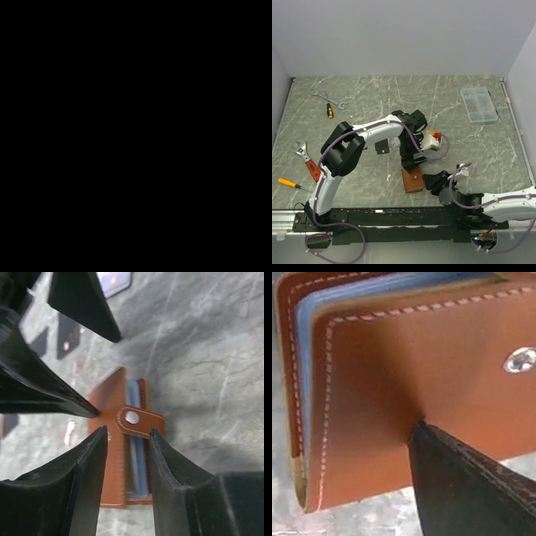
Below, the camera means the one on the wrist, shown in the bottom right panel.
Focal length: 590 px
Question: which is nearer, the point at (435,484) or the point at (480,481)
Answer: the point at (480,481)

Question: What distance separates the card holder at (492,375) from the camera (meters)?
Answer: approx. 0.148 meters

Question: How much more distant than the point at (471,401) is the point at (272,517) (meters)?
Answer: approx. 0.032 meters

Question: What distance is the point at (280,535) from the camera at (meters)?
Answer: approx. 0.191 meters

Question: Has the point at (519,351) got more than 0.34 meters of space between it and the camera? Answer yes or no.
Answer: no

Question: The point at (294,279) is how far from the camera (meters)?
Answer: approx. 0.134 meters

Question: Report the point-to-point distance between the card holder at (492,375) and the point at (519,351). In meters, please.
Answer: approx. 0.008 meters

